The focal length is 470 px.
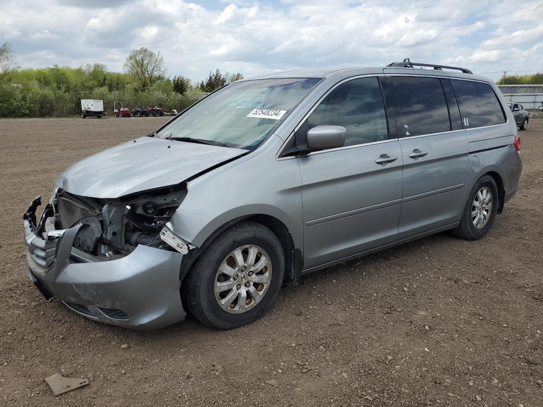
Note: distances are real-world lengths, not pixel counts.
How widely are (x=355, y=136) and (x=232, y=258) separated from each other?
1525mm

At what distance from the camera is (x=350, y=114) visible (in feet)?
13.2

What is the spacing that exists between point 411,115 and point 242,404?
307 cm

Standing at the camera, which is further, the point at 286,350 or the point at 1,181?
the point at 1,181

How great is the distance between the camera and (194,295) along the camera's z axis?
316cm

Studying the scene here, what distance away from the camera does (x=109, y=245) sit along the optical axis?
3.17 m

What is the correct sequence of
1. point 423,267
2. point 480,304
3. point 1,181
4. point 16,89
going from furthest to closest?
point 16,89 → point 1,181 → point 423,267 → point 480,304

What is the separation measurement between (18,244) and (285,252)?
322 centimetres

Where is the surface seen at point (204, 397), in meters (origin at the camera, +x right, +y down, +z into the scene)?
(-0.38, 1.11, 2.72)

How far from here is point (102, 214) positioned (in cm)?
317

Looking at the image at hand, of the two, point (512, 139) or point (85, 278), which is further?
point (512, 139)

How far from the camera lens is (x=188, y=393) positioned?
2.74 m

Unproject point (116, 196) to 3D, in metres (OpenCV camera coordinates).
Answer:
(-1.00, -0.04, 3.06)

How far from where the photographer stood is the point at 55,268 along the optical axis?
3105mm

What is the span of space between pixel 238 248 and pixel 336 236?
0.98 meters

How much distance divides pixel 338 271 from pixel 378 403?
77.0 inches

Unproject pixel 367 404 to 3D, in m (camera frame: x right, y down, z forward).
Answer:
(0.54, 1.14, 2.69)

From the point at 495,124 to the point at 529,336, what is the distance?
9.27 feet

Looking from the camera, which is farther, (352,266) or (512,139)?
(512,139)

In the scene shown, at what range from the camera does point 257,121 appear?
12.6ft

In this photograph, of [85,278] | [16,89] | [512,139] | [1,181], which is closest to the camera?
[85,278]

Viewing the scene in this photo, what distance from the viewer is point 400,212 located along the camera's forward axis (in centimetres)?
436

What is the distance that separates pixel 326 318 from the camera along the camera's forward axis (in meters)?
3.67
